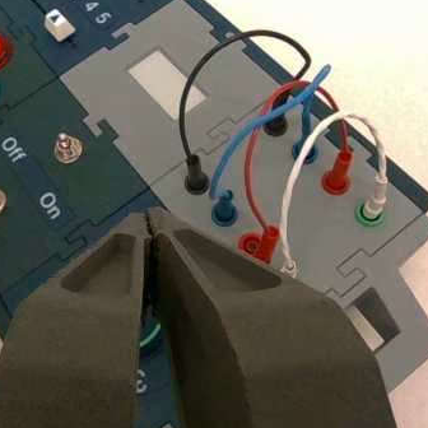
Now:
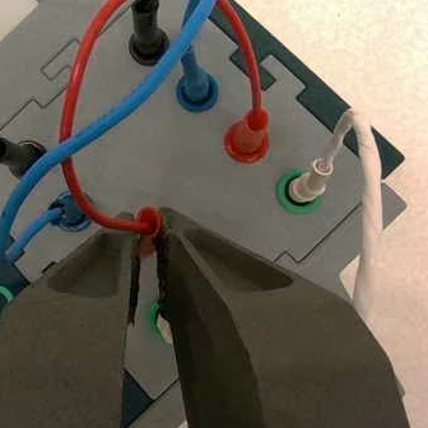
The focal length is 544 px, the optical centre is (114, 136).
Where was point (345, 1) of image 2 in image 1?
[397, 133]
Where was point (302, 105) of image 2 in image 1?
[370, 165]
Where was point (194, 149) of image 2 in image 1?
[302, 185]
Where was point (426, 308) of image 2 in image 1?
out of view
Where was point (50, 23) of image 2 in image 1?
[214, 108]
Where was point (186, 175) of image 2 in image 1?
[297, 199]
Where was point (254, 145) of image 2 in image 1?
[339, 184]
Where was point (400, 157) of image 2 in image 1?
out of view
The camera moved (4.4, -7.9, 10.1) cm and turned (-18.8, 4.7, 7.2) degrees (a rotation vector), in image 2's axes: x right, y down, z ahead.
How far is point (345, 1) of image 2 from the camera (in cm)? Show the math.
Match in image 1: (397, 133)
Lens distortion: small
Without the rotation = (397, 133) rotated by (18.8, -4.7, -7.2) degrees = (345, -83)
Parallax in y = -83 - 1 = -84 px
Pixels from centre = -83 - 136 = -219 px
Depth = (focal length × move down - pixels from centre × move ahead) / parallax = (544 × (-7.9) - (-219) × 10.1) / (-84) = (-4297.6 - (-2211.9)) / (-84) = -2085.7 / (-84) = 24.8 cm
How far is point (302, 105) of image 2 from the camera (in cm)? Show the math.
Match in image 1: (370, 165)
Lens distortion: small
Without the rotation = (370, 165) rotated by (18.8, -4.7, -7.2) degrees = (318, -46)
Parallax in y = -46 - 105 = -151 px
Pixels from centre = -46 - 136 = -182 px
Depth = (focal length × move down - pixels from centre × move ahead) / parallax = (544 × (-7.9) - (-182) × 10.1) / (-151) = (-4297.6 - (-1838.2)) / (-151) = -2459.4 / (-151) = 16.3 cm
